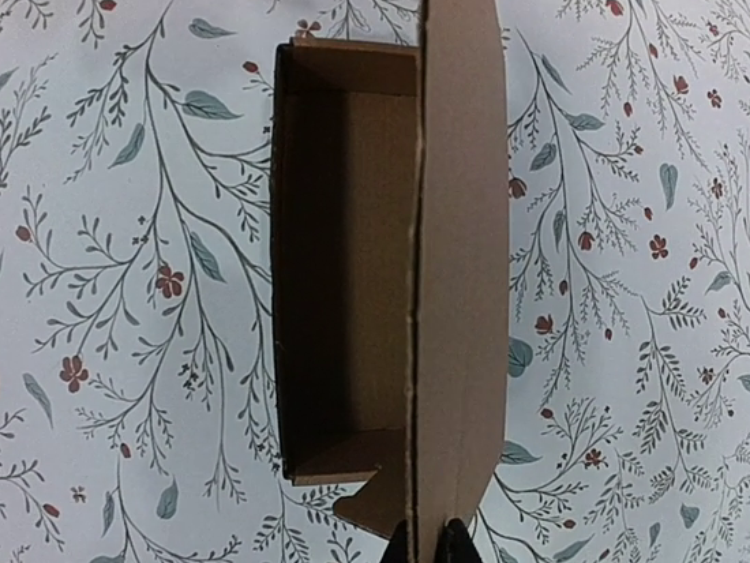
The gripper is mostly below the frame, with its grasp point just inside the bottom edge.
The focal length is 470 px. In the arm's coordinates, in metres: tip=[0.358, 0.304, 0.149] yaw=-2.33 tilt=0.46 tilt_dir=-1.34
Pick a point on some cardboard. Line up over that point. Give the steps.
Cardboard: pixel (392, 168)
Where the gripper would land: (354, 393)
Error right in the image: about 0.022 m
Error up in the image: about 0.110 m
Image right, in the arm's axes = (cos(yaw), sin(yaw)) = (cos(-2.33), sin(-2.33)) = (-0.688, -0.725)
Image up, in the arm's axes = (-sin(yaw), cos(yaw)) = (0.725, -0.688)
Move = error right * image right + error up * image up = 0.022 * (-0.688, -0.725) + 0.110 * (0.725, -0.688) = (0.065, -0.092) m
Target = tip + move = (0.358, 0.304) + (0.065, -0.092) = (0.423, 0.212) m
Length of the move = sqrt(0.065^2 + (-0.092)^2) = 0.113 m
Already lined up (within 0.02 m)? 0.113 >= 0.02, so no
